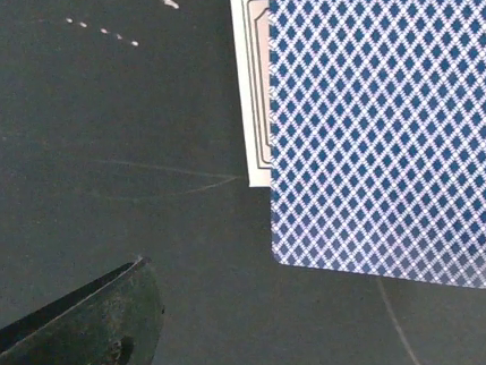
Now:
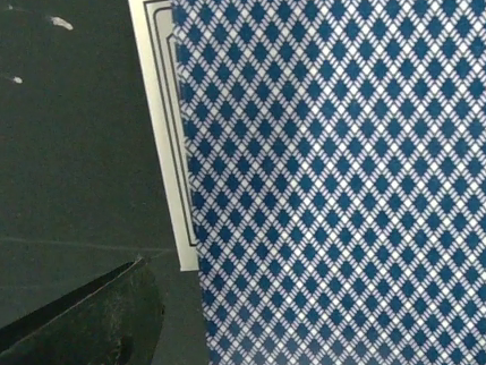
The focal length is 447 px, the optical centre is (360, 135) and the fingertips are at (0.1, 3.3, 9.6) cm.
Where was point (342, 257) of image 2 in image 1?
[359, 184]
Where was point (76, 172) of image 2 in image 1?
[171, 113]
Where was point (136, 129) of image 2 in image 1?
[220, 82]
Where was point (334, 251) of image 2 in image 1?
[354, 180]
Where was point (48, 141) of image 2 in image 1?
[153, 89]
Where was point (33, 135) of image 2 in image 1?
[142, 85]
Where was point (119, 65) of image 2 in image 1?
[211, 35]
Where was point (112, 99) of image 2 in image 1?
[204, 59]
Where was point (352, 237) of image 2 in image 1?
[367, 171]
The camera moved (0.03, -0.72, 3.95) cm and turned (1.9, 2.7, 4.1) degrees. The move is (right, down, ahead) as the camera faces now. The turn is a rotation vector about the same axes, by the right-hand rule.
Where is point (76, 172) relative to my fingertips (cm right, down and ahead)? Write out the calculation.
In image 1: (171, 113)
Lens distortion: small
Without the rotation = (171, 113) rotated by (-1.9, -2.7, -4.1) degrees = (145, 142)
Shift in x = 145 - 76 = 69 px
Pixels from centre = 145 - 360 = -215 px
Depth = (focal length * move right - pixels from centre * move ahead) / shift = (447 * 0.03 - (-215) * 3.95) / 69 = (13.41 - (-849.25)) / 69 = 862.66 / 69 = 12.5 cm
Right of the camera ~ -8.1 cm
Down from the camera ~ 1.1 cm
Offset = (right, down, depth) - fingertips = (-8.1, 1.1, 12.5) - (0.1, 3.3, 9.6) = (-8.2, -2.2, 2.9) cm
If I closed now, would that point be between the fingertips? no
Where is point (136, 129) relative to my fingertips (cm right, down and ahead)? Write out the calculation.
In image 1: (220, 82)
Lens distortion: small
Without the rotation = (220, 82) rotated by (-1.9, -2.7, -4.1) degrees = (194, 107)
Shift in x = 194 - 136 = 58 px
Pixels from centre = 194 - 360 = -166 px
Depth = (focal length * move right - pixels from centre * move ahead) / shift = (447 * 0.03 - (-166) * 3.95) / 58 = (13.41 - (-655.7)) / 58 = 669.11 / 58 = 11.5 cm
Right of the camera = (x - centre x) * depth / focal length = (136 - 360) * 11.5 / 447 = -5.8 cm
Down from the camera = (y - centre y) * depth / focal length = (129 - 135) * 11.5 / 447 = -0.2 cm
Offset = (right, down, depth) - fingertips = (-5.8, -0.2, 11.5) - (0.1, 3.3, 9.6) = (-5.9, -3.5, 1.9) cm
If I closed now, would that point be between the fingertips? no
